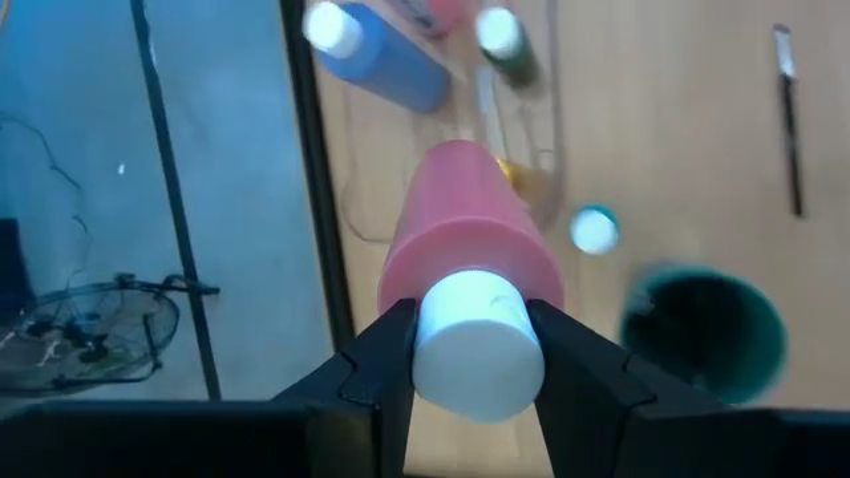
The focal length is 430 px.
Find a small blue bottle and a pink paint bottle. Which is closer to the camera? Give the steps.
Small blue bottle: at (367, 53), depth ≈ 26.8 cm
Pink paint bottle: at (470, 263), depth ≈ 10.6 cm
Comparison: 10.6 < 26.8
Answer: pink paint bottle
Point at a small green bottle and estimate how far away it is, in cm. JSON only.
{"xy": [500, 32], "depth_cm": 28.2}
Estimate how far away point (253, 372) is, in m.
1.603
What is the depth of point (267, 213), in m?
1.512
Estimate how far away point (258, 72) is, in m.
1.470
